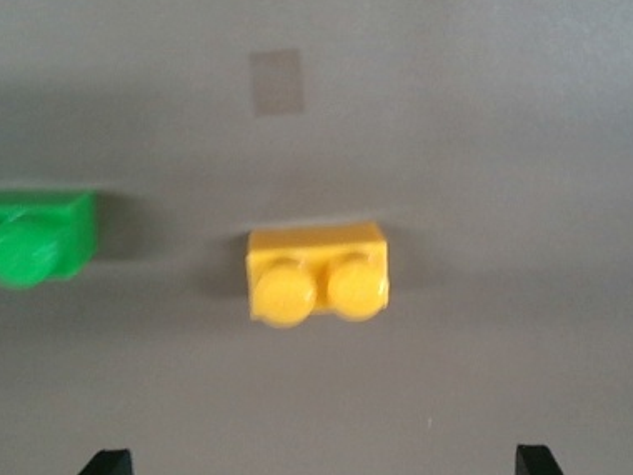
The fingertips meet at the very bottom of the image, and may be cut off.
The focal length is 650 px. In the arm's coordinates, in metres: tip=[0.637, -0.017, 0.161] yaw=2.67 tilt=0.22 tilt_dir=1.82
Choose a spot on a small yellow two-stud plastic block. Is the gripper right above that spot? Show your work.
Small yellow two-stud plastic block: pixel (305, 270)
Spot straight below the gripper: (302, 287)
Gap right in the image: about 0.003 m
Gap up in the image: about 0.006 m
Image right, in the arm's axes = (cos(yaw), sin(yaw)) = (cos(2.67), sin(2.67)) = (-0.891, 0.454)
Image up, in the arm's axes = (-sin(yaw), cos(yaw)) = (-0.454, -0.891)
Move = gap right * image right + gap up * image up = 0.003 * (-0.891, 0.454) + 0.006 * (-0.454, -0.891) = (-0.005, -0.004) m
New position = tip + move = (0.637, -0.017) + (-0.005, -0.004) = (0.632, -0.021) m
Distance to move = sqrt((-0.005)^2 + (-0.004)^2) = 0.006 m
Lined up (within 0.02 m)? 0.006 < 0.02, so yes
